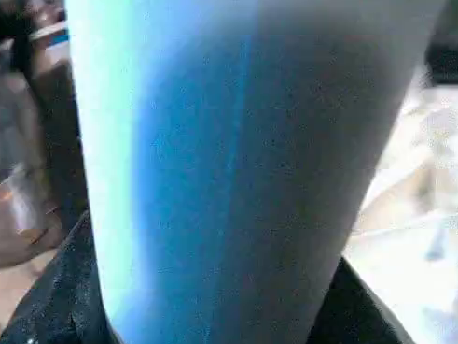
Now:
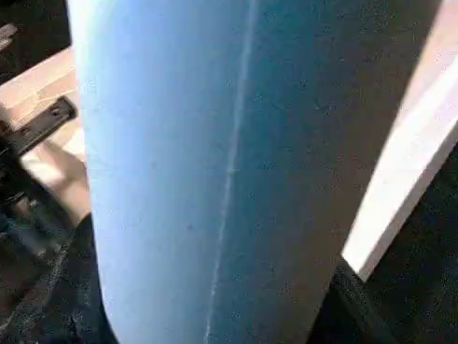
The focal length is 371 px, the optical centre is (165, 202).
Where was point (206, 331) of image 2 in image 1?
moved
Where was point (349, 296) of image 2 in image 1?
on the gripper
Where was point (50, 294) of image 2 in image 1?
on the gripper
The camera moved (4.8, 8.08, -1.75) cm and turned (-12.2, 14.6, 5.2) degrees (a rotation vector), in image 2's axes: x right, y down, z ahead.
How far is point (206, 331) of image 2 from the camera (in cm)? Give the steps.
Match in image 1: it moved, so can't triangulate
Estimated depth ≈ 6.1 cm
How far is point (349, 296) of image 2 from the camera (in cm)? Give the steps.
Match in image 1: it moves with the camera, so can't triangulate
Estimated depth ≈ 6.9 cm
